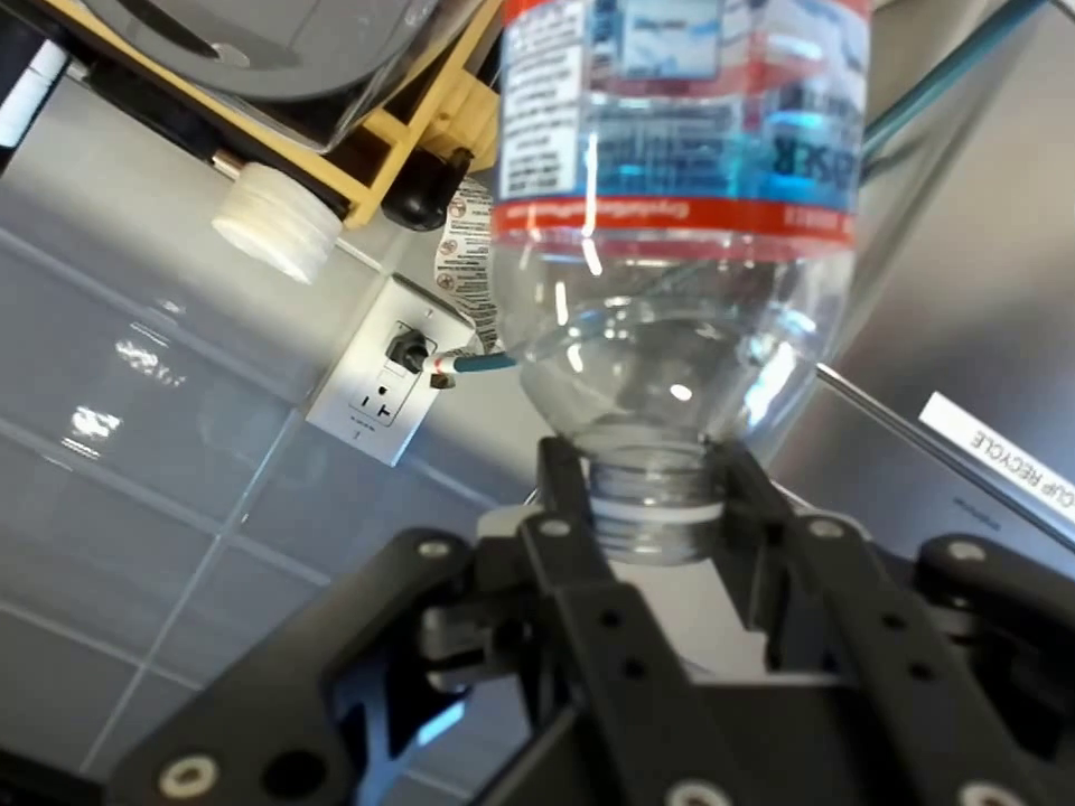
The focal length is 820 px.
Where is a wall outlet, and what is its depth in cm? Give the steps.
Location: (375, 399)
Edge pixels: (348, 345), (434, 397)
Apparent size = sqrt((434 - 348)^2 + (397 - 345)^2) = 100 px
Real size: about 6.7 cm
Distance from the camera = focal length * real size / apparent size = 820 * 6.7 / 100 = 54.9 cm
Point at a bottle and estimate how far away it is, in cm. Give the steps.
Location: (679, 160)
Edge pixels: (491, 267), (848, 287)
Apparent size = sqrt((848 - 491)^2 + (287 - 267)^2) = 358 px
Real size: about 6.4 cm
Distance from the camera = focal length * real size / apparent size = 820 * 6.4 / 358 = 14.7 cm
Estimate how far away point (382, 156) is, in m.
0.410
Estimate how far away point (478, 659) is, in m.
0.121
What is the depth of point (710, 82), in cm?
13.2
